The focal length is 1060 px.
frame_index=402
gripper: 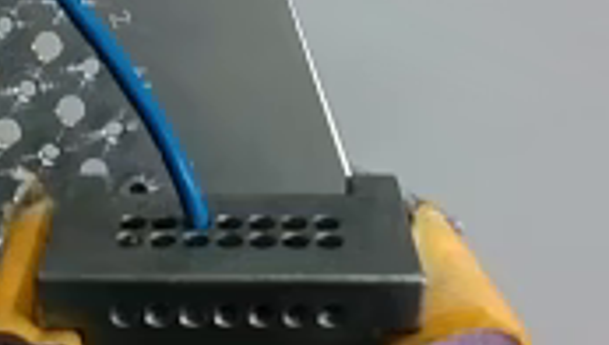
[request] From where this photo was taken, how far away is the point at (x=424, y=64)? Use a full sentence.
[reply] The point at (x=424, y=64) lies at roughly 350mm from the camera.
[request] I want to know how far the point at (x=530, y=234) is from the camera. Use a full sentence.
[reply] The point at (x=530, y=234) sits 373mm from the camera.
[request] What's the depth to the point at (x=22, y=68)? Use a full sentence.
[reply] The point at (x=22, y=68) appears at a camera distance of 300mm.
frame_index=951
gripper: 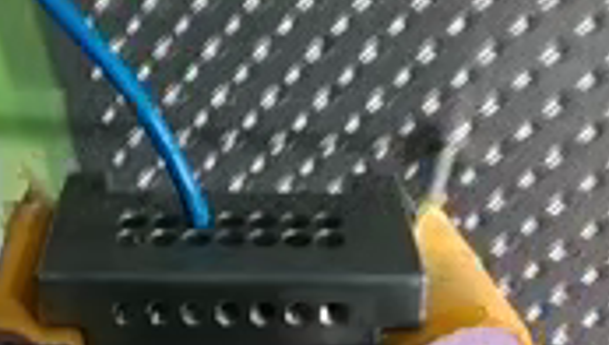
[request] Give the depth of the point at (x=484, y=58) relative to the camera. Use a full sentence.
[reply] The scene depth at the point at (x=484, y=58) is 363mm.
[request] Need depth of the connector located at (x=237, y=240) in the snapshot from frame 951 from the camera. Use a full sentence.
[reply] The distance between the lens and the connector located at (x=237, y=240) in the snapshot from frame 951 is 119mm.
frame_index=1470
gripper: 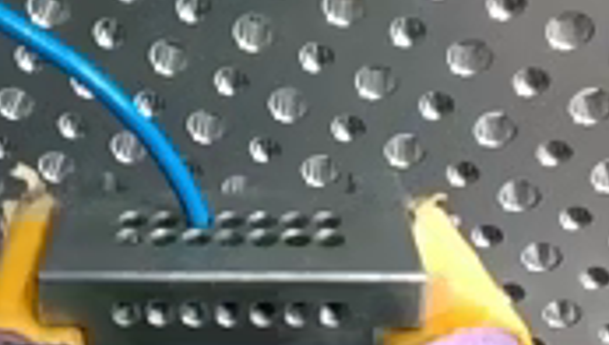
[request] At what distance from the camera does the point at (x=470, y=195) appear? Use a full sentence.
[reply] The z-distance from the camera to the point at (x=470, y=195) is 248mm.
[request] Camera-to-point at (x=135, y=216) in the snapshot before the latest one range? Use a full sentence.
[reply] From the lens, the point at (x=135, y=216) in the snapshot before the latest one is about 122mm away.
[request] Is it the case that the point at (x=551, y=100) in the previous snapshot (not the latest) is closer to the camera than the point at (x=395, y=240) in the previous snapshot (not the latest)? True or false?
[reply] false
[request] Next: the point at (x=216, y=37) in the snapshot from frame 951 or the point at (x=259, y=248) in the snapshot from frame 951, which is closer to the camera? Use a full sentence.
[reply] From the camera's viewpoint, the closer of the point at (x=216, y=37) in the snapshot from frame 951 and the point at (x=259, y=248) in the snapshot from frame 951 is the point at (x=259, y=248) in the snapshot from frame 951.
